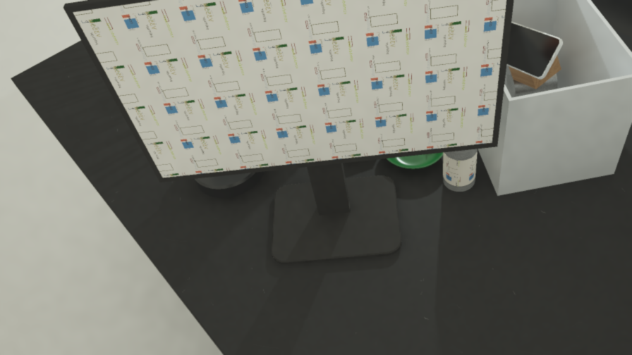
point x=168, y=184 camera range:
115.1 cm
depth reading for point x=374, y=289:
93.0 cm
lens-to-phone at x=532, y=51 distance:
99.8 cm
true distance the phone at x=532, y=51 to point x=551, y=155:
18.6 cm
